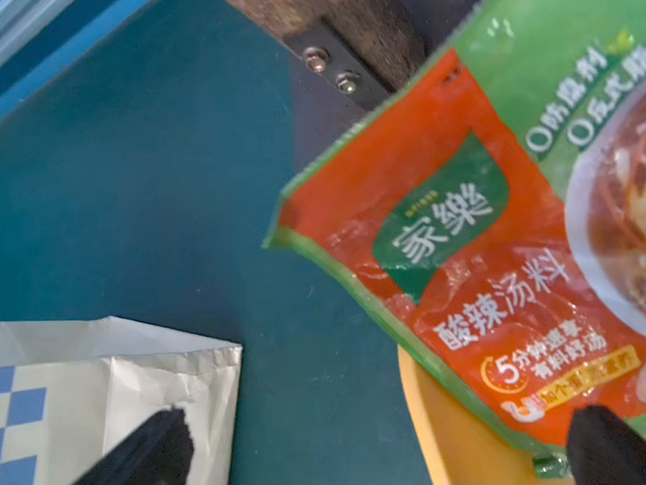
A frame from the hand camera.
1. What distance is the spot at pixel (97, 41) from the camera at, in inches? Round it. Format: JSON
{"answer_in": 18}
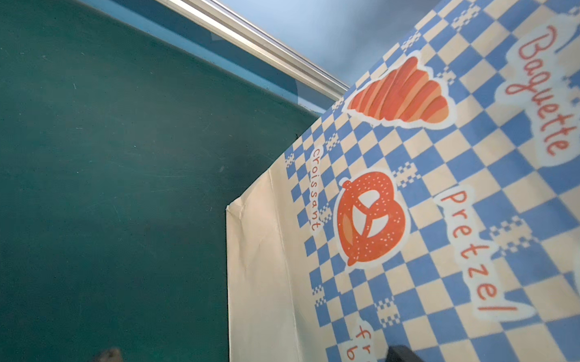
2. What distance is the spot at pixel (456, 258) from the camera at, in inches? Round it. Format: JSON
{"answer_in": 5}
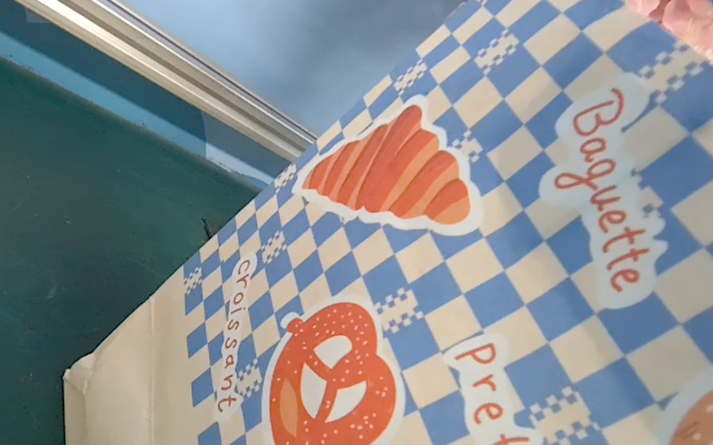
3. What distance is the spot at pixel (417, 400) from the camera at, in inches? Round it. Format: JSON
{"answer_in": 7}
